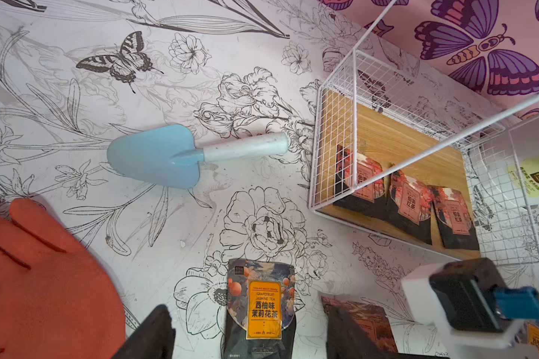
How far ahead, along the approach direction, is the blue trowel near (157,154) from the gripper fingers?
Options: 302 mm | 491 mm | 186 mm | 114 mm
186 mm
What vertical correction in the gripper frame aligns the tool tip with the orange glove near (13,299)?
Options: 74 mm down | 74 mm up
74 mm down
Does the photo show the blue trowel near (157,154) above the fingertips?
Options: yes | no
yes
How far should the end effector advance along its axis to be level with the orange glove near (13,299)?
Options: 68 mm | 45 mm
68 mm
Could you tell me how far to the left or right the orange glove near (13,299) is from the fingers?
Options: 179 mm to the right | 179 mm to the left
179 mm to the left
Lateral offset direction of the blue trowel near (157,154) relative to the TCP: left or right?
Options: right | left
left
